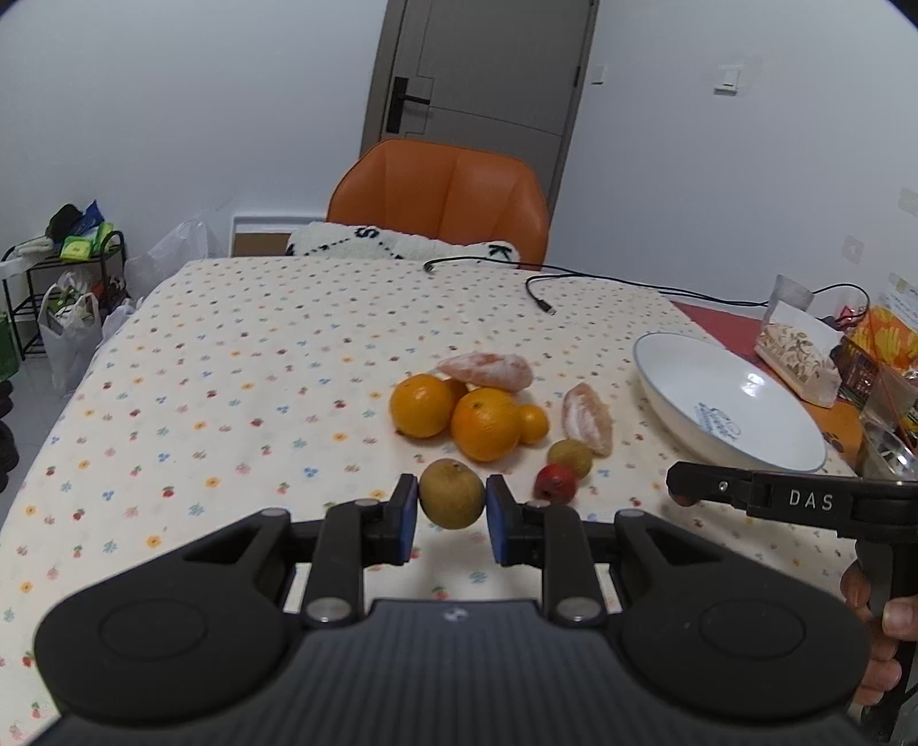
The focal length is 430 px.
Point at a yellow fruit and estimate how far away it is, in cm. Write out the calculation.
Position in the image: (486, 426)
Edge pixels: (485, 388), (485, 461)
Size in pixels = 461 - 388 = 73 px
Real size ≈ 4.2 cm
Depth = focal length * real size / size in pixels = 430 * 4.2 / 73 = 24.7 cm
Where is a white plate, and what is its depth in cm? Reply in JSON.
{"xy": [728, 410], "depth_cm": 34.9}
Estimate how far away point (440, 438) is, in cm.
26.0
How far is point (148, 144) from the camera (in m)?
1.146
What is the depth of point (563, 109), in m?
1.537
